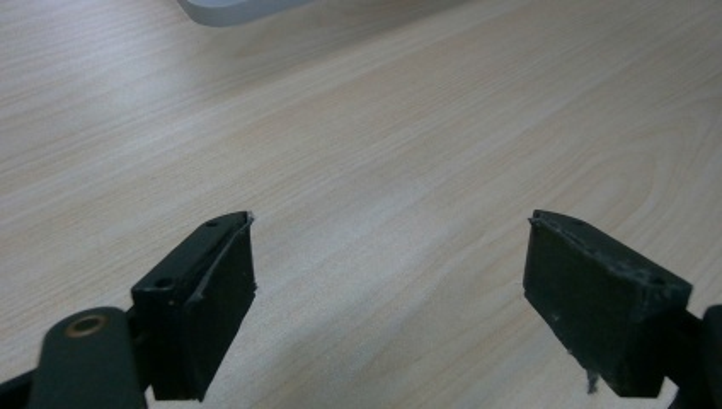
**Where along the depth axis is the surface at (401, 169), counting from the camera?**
17cm

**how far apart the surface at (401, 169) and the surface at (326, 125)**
4cm

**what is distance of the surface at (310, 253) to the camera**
15cm

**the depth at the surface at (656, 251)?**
16cm

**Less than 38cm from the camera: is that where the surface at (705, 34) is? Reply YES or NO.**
YES

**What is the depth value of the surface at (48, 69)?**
19cm

